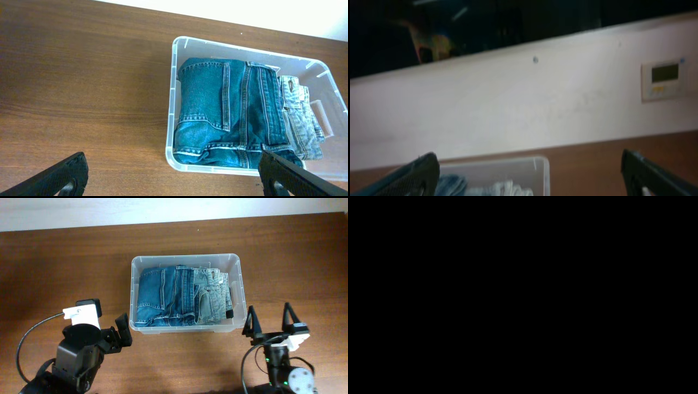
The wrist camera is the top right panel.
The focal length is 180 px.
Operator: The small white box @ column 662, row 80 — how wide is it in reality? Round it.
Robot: Something like 5 inches.
